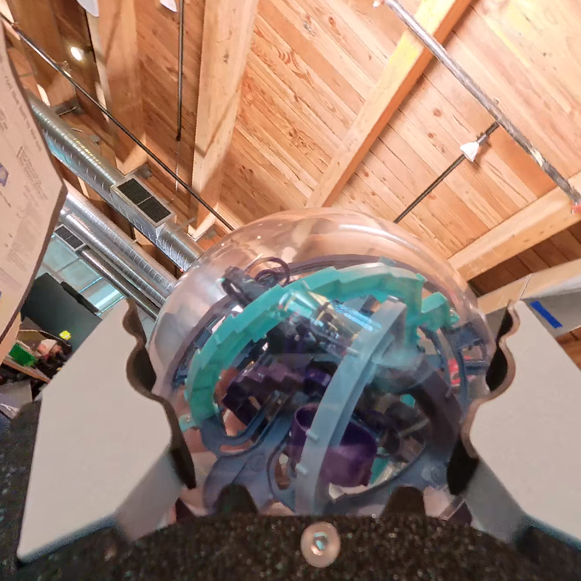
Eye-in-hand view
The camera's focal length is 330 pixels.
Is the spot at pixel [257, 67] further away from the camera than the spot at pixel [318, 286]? yes
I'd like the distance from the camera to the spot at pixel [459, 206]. Approximately 2.50 meters.
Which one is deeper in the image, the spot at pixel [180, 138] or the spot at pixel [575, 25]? The spot at pixel [180, 138] sits farther back.
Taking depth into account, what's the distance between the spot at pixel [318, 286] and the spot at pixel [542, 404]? Roughly 0.07 meters.
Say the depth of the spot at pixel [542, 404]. 0.07 meters.
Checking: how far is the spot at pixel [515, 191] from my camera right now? Approximately 2.18 meters.
